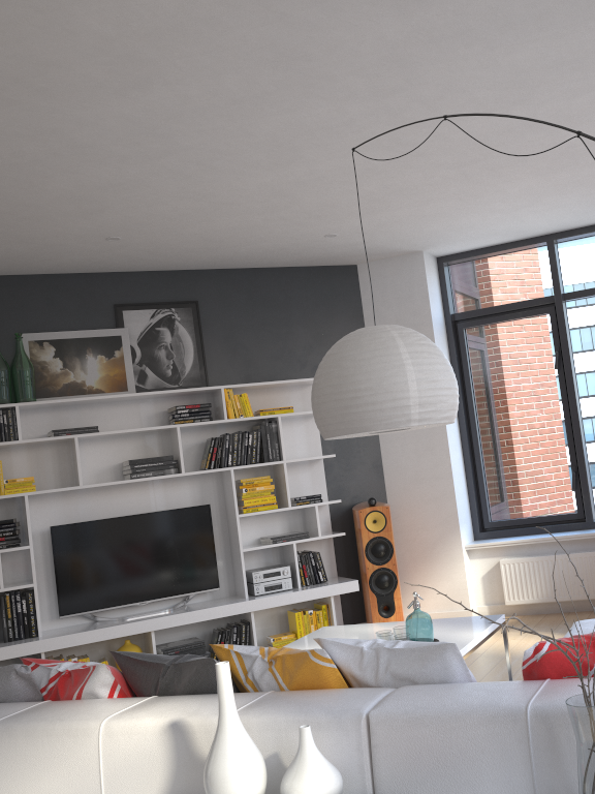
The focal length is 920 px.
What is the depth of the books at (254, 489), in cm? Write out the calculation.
Endpoints: (238, 492), (275, 488)
True size ≈ 28.1 cm
Apparent size = √((275 − 238)² + (492 − 488)²) = 37 px
Distance = focal length × true size / apparent size = 920 × 28.1 / 37 = 698.7 cm
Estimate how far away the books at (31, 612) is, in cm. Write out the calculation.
Endpoints: (29, 588), (34, 637)
True size ≈ 33.0 cm
Apparent size = √((34 − 29)² + (637 − 588)²) = 49 px
Distance = focal length × true size / apparent size = 920 × 33.0 / 49 = 619.6 cm
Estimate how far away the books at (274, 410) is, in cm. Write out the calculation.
Endpoints: (255, 413), (293, 409)
True size ≈ 29.8 cm
Apparent size = √((293 − 255)² + (413 − 409)²) = 38 px
Distance = focal length × true size / apparent size = 920 × 29.8 / 38 = 721.5 cm
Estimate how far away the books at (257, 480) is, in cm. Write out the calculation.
Endpoints: (237, 483), (272, 479)
True size ≈ 27.0 cm
Apparent size = √((272 − 237)² + (483 − 479)²) = 35 px
Distance = focal length × true size / apparent size = 920 × 27.0 / 35 = 709.7 cm
